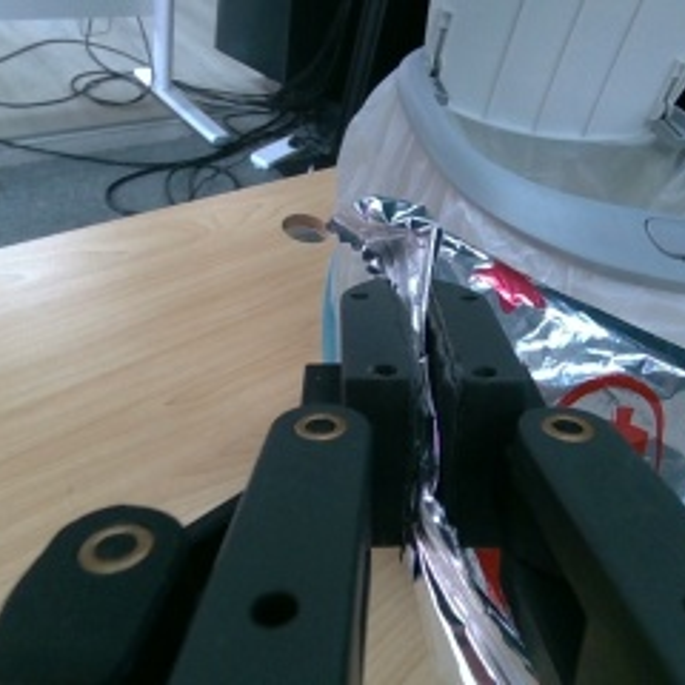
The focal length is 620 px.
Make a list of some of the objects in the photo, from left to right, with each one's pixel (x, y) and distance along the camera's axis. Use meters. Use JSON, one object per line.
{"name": "white metal desk leg", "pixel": [155, 78], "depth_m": 1.999}
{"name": "black cable", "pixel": [201, 178], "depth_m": 1.739}
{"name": "black cable", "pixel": [206, 95], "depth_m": 2.102}
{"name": "black cable", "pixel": [278, 124], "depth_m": 2.018}

